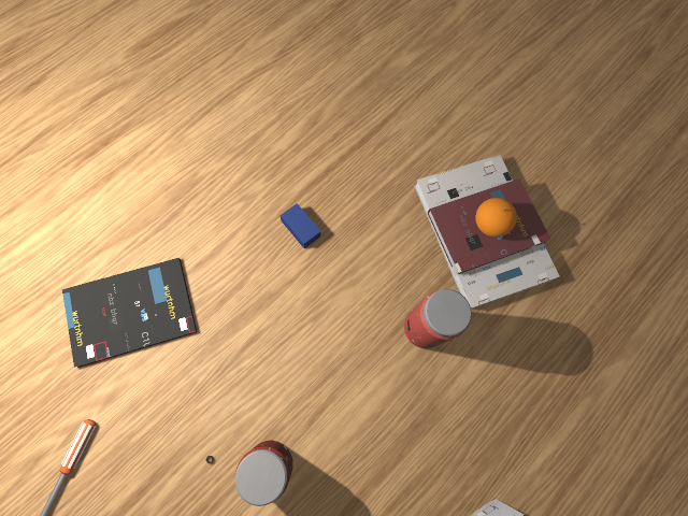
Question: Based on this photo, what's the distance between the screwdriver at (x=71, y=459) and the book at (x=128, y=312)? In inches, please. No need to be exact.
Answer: 9 inches

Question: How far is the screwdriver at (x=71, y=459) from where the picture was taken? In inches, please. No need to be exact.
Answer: 26 inches

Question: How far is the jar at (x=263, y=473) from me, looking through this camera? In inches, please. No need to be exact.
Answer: 23 inches

